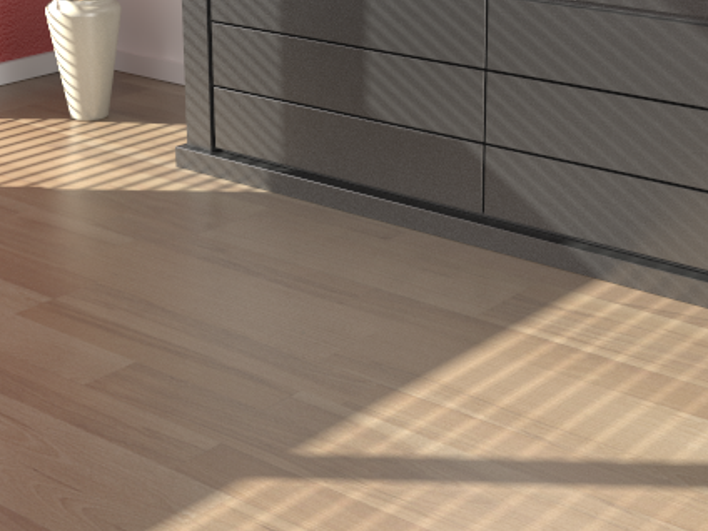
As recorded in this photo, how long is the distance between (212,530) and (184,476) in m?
0.15

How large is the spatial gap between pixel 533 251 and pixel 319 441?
837mm

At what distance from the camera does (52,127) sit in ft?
12.6

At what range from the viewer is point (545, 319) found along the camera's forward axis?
2.65 m

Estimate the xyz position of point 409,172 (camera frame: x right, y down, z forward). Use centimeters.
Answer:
(12, -19, 308)

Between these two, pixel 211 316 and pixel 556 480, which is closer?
pixel 556 480

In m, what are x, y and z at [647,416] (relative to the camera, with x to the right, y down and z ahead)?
(0.45, 0.23, 2.30)

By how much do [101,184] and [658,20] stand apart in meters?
1.39

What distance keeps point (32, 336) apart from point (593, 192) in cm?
106

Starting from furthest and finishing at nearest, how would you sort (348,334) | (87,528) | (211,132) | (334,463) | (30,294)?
(211,132)
(30,294)
(348,334)
(334,463)
(87,528)

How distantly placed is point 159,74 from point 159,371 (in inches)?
78.4

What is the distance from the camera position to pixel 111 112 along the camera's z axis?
13.0ft

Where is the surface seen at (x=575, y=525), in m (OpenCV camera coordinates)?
(0.30, 0.34, 2.01)

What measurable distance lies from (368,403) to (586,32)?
843 millimetres

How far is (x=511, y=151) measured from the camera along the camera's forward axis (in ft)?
9.51

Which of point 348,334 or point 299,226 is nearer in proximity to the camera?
point 348,334

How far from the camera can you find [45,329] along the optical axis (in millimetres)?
2625

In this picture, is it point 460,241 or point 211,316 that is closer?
point 211,316

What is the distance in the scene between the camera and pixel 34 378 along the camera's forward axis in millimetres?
2443

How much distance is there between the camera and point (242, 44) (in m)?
3.29

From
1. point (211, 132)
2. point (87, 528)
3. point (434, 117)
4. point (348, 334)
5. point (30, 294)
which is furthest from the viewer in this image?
point (211, 132)

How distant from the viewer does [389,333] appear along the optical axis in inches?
102

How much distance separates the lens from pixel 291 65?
321 cm
